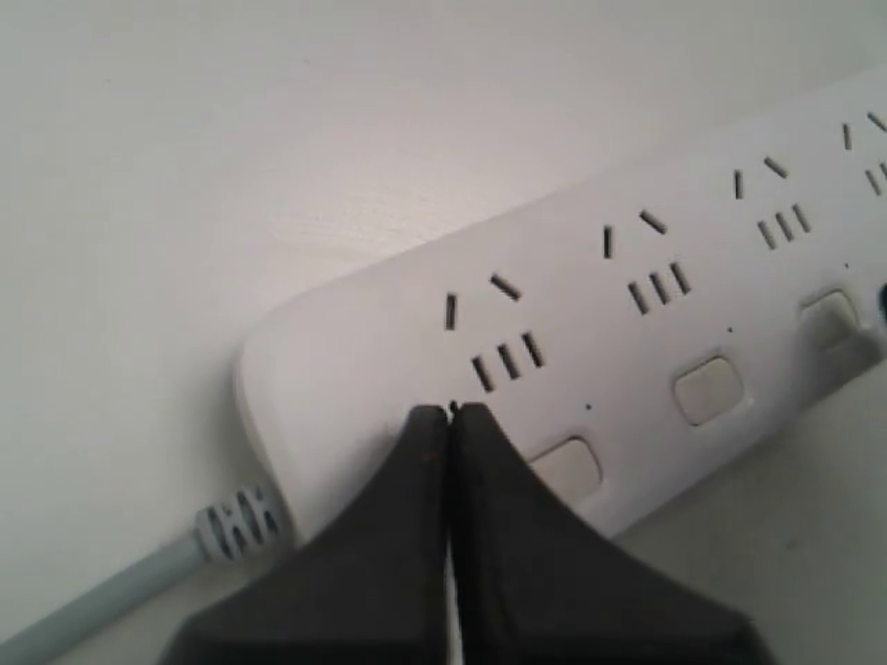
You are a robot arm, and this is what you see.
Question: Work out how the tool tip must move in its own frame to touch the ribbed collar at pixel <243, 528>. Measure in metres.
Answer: 0.039 left, 0.015 down, 0.007 forward

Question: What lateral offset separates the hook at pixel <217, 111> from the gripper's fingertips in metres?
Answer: not in view

